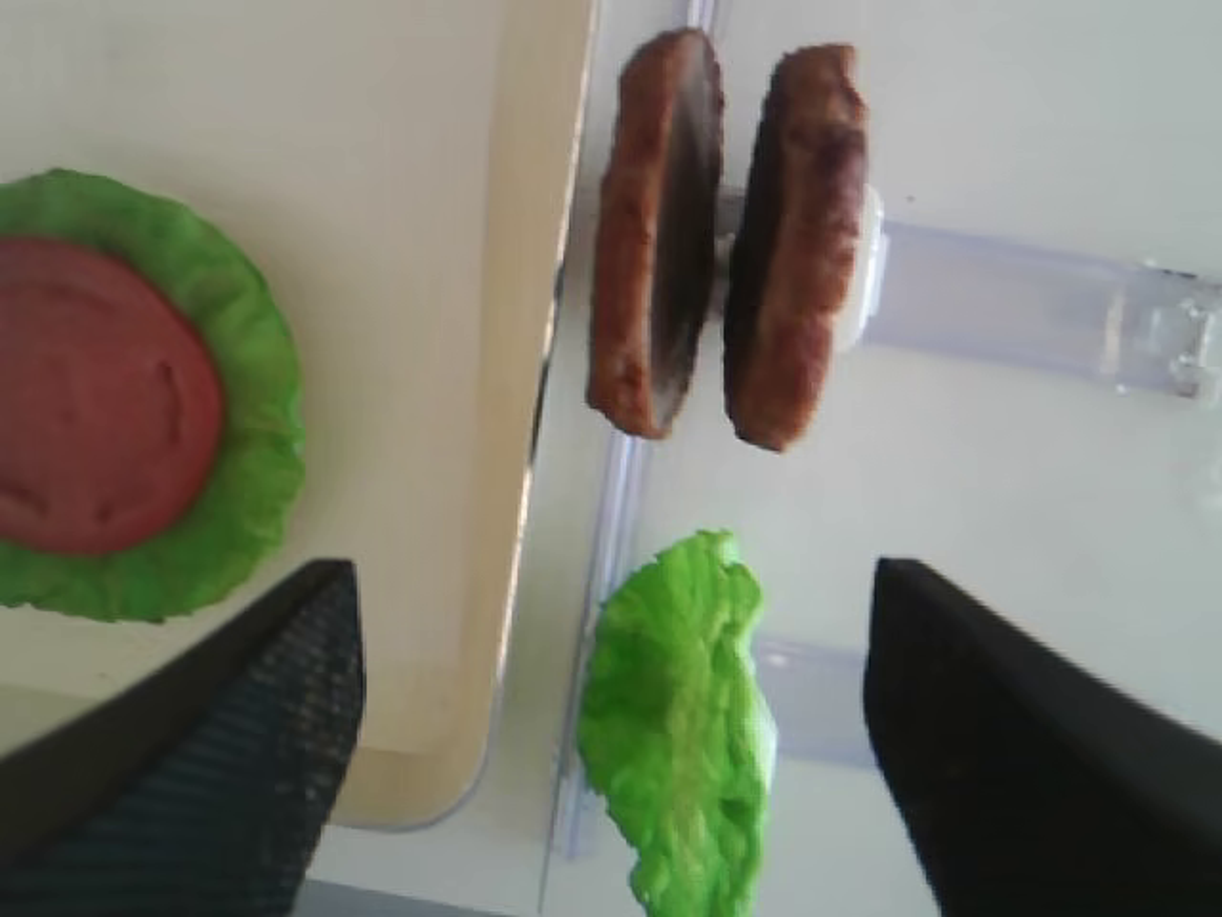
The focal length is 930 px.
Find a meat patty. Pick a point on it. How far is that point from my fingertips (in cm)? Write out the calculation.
Where the fingertips would meet: at (612, 619), depth ≈ 12.2 cm
Meat patty: at (795, 247), depth ≈ 17.4 cm
Ahead = object depth − fingertip depth = 17.4 − 12.2 = 5.2 cm
Right of the fingertips ≈ 3.4 cm
Down from the fingertips ≈ -5.9 cm
Total distance = √(ahead² + right² + down²) = √(5.2² + 3.4² + (-5.9)²) = 8.6 cm
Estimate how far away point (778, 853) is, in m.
0.293
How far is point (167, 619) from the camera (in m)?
0.283
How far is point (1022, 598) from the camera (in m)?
0.278
